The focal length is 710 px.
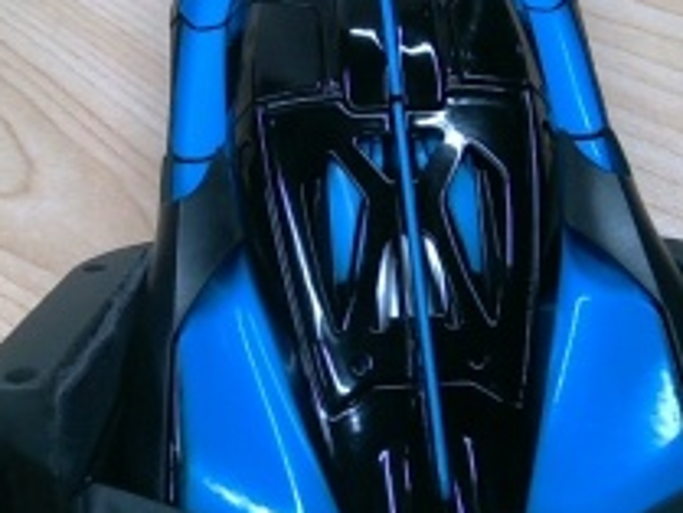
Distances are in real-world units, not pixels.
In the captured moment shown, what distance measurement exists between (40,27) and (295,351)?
10.7 cm

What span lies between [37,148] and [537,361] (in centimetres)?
9.8

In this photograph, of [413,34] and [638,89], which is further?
[638,89]

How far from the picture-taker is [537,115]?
0.268 feet

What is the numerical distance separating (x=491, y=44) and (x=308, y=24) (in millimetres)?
22

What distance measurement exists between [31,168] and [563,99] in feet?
0.299

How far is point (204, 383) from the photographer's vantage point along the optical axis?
69 mm

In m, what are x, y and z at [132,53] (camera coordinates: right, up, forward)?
(-0.041, 0.040, 0.138)

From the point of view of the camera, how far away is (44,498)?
0.200 ft

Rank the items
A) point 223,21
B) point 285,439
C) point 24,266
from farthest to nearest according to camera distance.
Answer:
1. point 24,266
2. point 223,21
3. point 285,439

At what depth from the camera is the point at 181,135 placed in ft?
0.281

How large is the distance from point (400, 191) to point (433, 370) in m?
0.019

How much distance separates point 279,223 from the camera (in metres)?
0.075

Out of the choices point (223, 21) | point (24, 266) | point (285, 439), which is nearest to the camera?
point (285, 439)

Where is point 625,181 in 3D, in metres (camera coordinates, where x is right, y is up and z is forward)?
(0.033, 0.009, 0.081)

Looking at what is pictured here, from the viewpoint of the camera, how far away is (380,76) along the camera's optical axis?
3.17 inches

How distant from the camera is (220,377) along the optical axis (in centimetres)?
6.9

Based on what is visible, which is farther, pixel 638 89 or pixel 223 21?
pixel 638 89

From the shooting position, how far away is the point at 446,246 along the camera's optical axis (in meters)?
0.074

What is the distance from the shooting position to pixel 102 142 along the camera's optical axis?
0.128m

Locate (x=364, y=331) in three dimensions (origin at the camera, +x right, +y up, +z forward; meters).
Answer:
(0.002, -0.007, 0.070)

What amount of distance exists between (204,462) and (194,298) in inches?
0.65

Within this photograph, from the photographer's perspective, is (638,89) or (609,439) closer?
(609,439)
